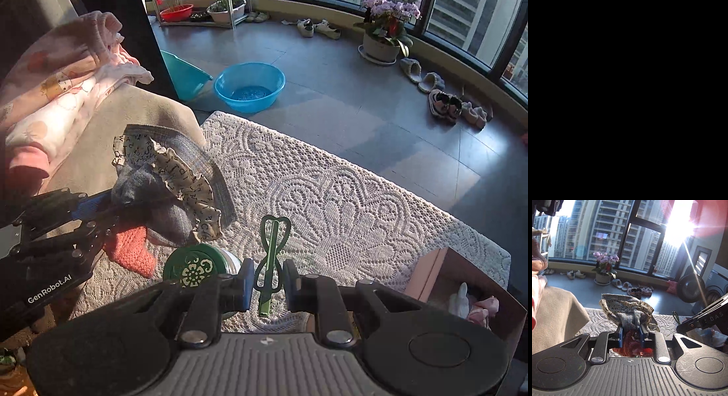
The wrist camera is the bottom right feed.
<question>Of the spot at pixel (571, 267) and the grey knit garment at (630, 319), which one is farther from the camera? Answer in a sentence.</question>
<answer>The spot at pixel (571, 267) lies farther out.</answer>
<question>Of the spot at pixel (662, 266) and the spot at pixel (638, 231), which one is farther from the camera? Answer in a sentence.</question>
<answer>The spot at pixel (662, 266) lies farther out.</answer>
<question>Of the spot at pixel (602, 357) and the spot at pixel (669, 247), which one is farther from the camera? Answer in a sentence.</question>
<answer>The spot at pixel (669, 247) lies farther out.</answer>
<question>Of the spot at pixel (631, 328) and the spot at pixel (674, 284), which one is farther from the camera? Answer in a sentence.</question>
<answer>The spot at pixel (674, 284) lies farther out.</answer>
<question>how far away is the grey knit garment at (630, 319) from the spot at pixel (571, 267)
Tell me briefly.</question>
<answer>2.03m</answer>
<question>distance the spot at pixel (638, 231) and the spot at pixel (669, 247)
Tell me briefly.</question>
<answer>Looks like 0.71m.</answer>
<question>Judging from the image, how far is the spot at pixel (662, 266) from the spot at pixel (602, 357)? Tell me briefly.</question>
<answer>Somewhere around 2.42m.</answer>
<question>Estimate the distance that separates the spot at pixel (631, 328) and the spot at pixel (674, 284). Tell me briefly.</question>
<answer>2.32m or so.</answer>
